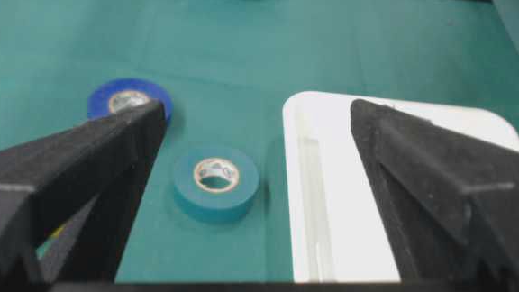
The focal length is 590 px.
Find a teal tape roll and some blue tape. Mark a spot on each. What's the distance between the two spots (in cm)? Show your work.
Teal tape roll: pixel (215, 177), depth ≈ 48.6 cm
Blue tape: pixel (99, 105), depth ≈ 50.8 cm
Gap in the image plane ≈ 11.9 cm
Depth gap = 50.8 - 48.6 = 2.2 cm
Straight-line distance = √(gap in the image plane² + depth gap²) = √(11.9² + 2.2²) = 12.1 cm
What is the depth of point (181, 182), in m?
0.460
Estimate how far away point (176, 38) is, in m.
0.623
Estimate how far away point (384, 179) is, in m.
0.133
